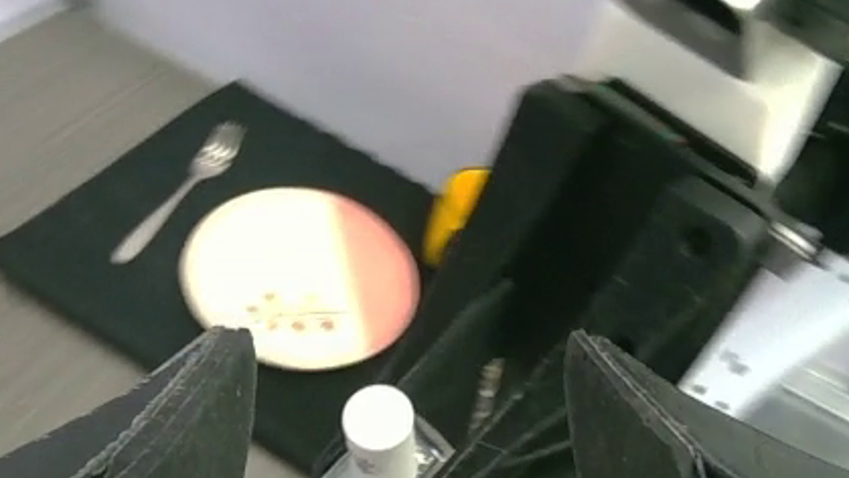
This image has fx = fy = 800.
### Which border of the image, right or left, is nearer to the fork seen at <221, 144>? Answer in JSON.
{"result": "left"}

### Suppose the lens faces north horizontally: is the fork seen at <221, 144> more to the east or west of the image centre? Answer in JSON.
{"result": "west"}

